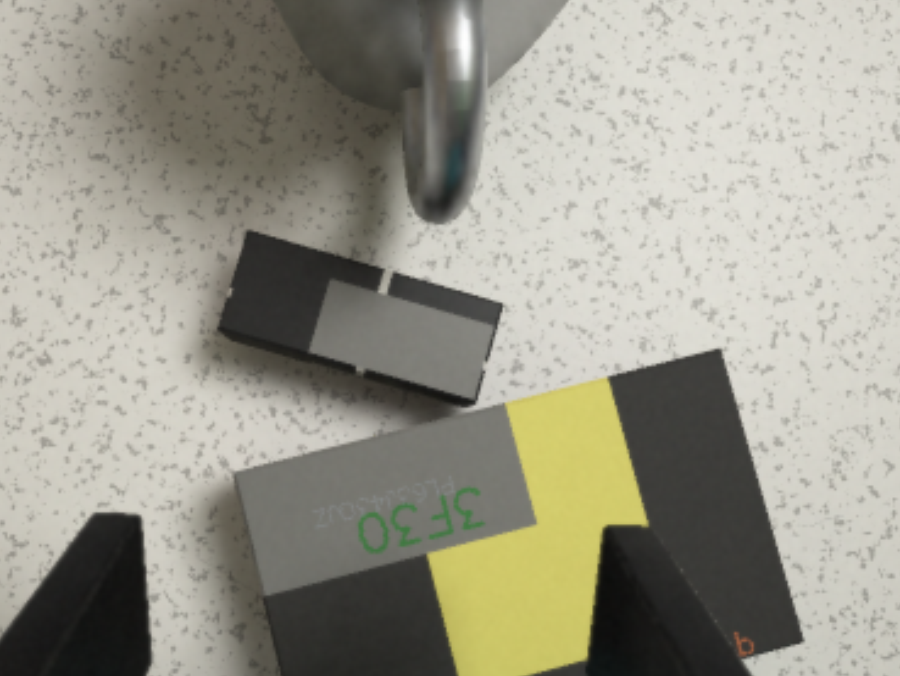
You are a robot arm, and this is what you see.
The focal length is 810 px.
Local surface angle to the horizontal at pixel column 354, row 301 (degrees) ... 0
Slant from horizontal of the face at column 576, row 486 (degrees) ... 0
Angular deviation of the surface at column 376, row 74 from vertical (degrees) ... 7
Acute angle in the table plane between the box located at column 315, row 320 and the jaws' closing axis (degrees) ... 15
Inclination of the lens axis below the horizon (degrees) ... 80
